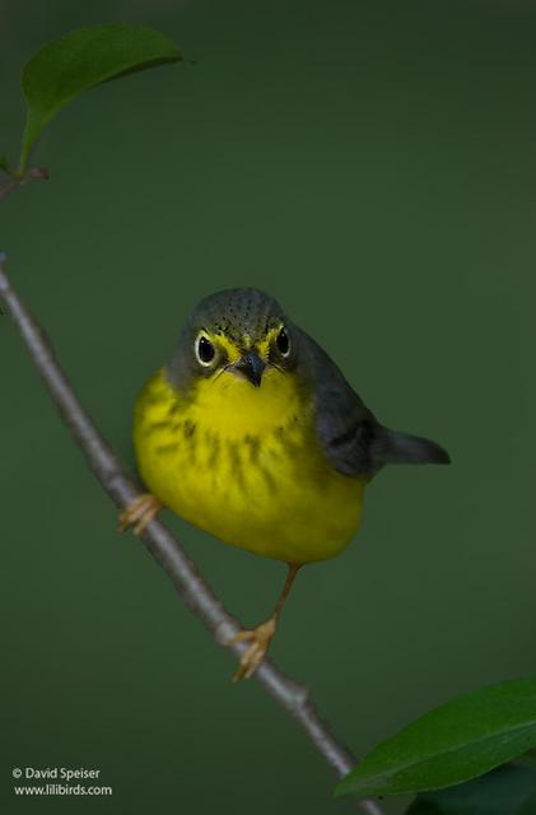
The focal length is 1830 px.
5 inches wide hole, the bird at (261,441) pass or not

yep

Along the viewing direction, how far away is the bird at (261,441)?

Maybe 0.361 metres.

